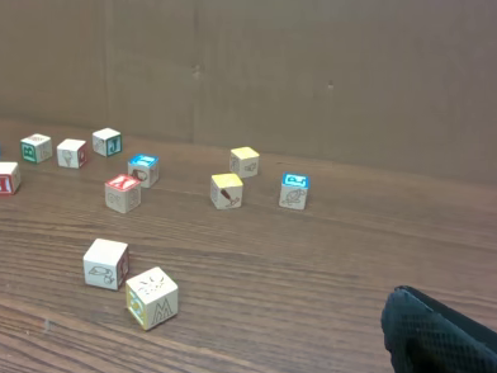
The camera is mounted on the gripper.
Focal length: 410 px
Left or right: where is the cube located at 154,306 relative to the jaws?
I'm going with left.
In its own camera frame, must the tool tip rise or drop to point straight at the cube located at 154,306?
In the picture, down.
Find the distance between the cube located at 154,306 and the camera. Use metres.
It's roughly 0.311 metres from the lens.
